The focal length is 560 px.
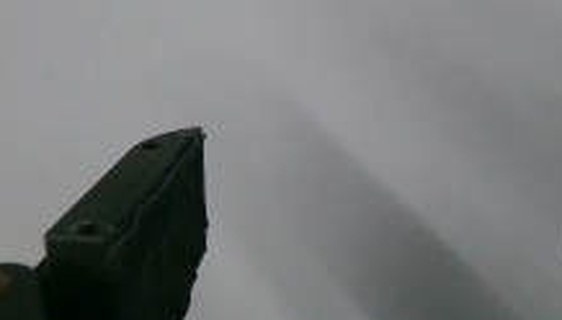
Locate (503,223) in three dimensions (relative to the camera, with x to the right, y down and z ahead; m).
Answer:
(0.052, 0.015, 0.128)

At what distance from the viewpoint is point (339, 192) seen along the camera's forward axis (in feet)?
0.466

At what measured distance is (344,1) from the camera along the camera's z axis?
156 mm

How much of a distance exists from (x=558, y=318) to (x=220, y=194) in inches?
3.41

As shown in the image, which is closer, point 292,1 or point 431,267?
point 431,267

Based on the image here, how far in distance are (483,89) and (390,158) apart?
3.0 centimetres

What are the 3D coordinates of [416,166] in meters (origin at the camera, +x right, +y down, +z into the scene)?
(0.034, 0.002, 0.138)

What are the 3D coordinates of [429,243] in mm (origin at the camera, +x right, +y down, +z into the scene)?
(35, 20, 132)

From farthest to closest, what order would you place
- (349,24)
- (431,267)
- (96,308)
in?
(349,24) → (431,267) → (96,308)

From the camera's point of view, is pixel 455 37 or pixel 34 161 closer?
pixel 455 37

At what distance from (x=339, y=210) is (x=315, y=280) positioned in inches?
0.70

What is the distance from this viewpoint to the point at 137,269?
0.063m

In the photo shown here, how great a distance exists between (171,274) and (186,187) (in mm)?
12

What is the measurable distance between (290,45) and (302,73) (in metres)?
0.010

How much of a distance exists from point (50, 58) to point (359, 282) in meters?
0.120

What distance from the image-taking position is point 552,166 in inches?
5.02

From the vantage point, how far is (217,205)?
0.495ft

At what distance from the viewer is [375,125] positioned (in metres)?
0.144

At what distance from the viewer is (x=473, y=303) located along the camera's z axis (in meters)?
0.125

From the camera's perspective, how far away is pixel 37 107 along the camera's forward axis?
0.178 meters

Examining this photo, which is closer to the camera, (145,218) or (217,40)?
(145,218)

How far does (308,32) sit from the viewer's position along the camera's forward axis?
15.7 centimetres

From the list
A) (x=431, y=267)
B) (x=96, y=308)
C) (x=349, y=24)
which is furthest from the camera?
(x=349, y=24)
